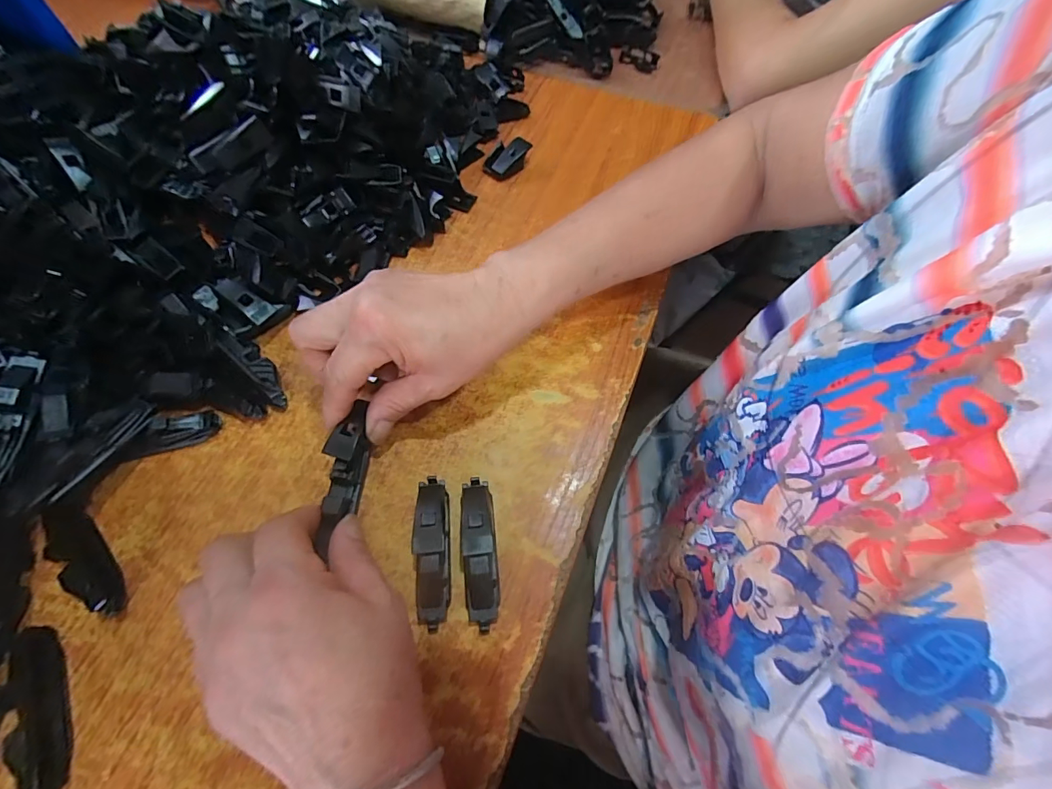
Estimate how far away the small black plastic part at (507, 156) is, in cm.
40.5
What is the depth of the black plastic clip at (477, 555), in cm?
26.4
